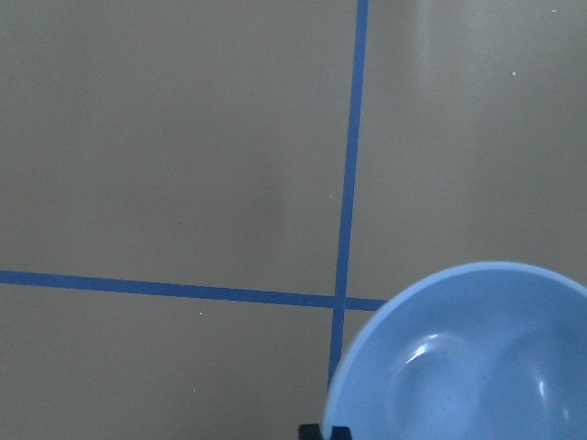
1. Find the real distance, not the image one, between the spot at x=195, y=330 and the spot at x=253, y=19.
27.1 centimeters
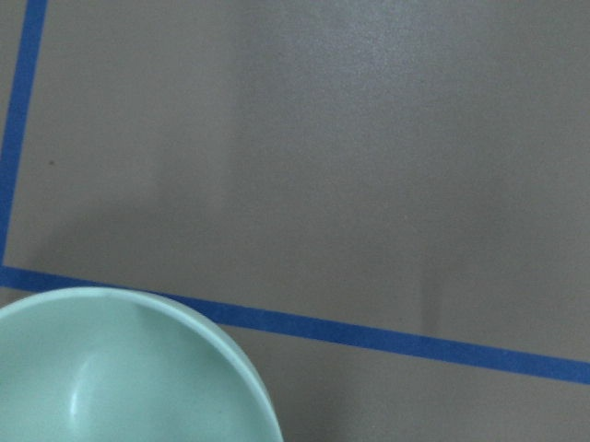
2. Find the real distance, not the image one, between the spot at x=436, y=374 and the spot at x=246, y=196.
11.9 centimeters
